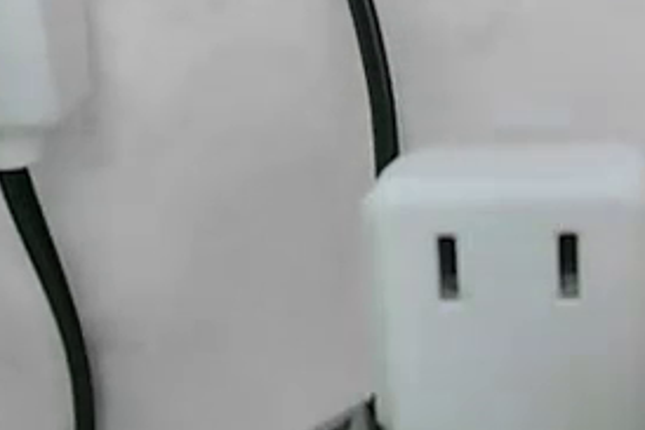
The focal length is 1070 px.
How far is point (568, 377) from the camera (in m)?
0.113
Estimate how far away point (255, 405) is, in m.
0.186
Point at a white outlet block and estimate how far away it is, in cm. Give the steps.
Position in the image: (507, 247)
Edges: (377, 396), (640, 387)
Size in the image = sqrt((640 - 377)**2 + (396 - 387)**2) = 263 px
Physical size ~ 2.8 cm
Depth = focal length * physical size / size in the image = 1070 * 2.8 / 263 = 11.4 cm
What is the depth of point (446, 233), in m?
0.108
